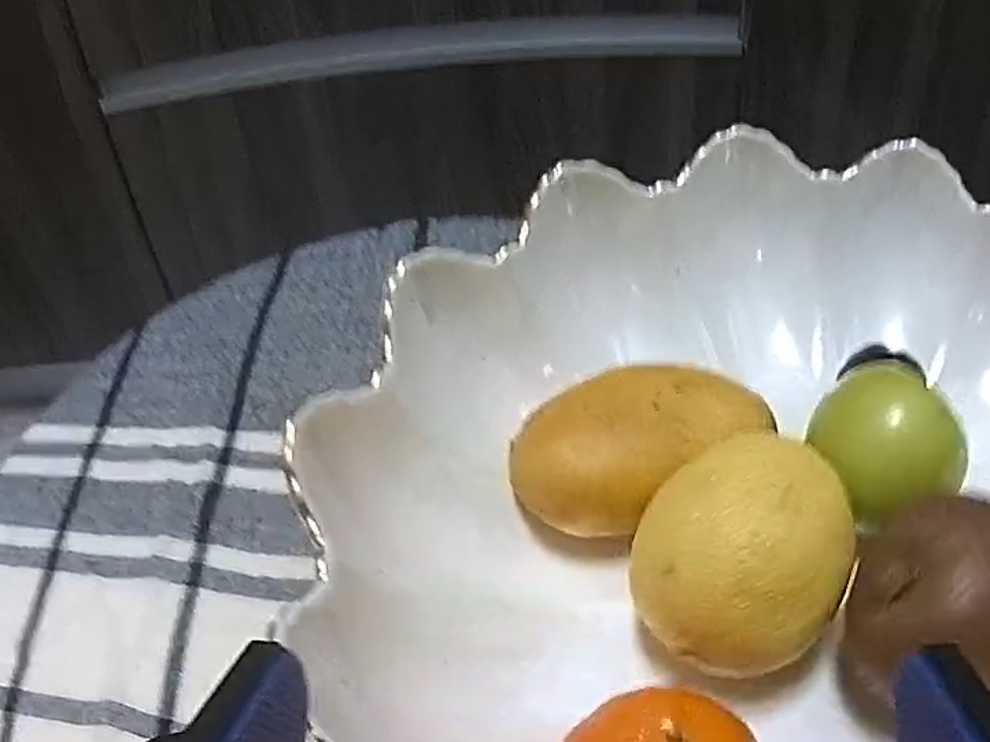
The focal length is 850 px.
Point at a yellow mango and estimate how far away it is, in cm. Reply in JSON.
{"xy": [632, 445], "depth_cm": 22.4}
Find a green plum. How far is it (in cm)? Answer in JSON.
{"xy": [886, 439], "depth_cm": 21.3}
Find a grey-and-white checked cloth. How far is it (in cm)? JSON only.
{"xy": [89, 538], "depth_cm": 25.2}
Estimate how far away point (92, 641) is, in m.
0.225
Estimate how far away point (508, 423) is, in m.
0.248
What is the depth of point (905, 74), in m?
0.680
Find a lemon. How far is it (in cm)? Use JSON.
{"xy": [742, 558], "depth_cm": 18.3}
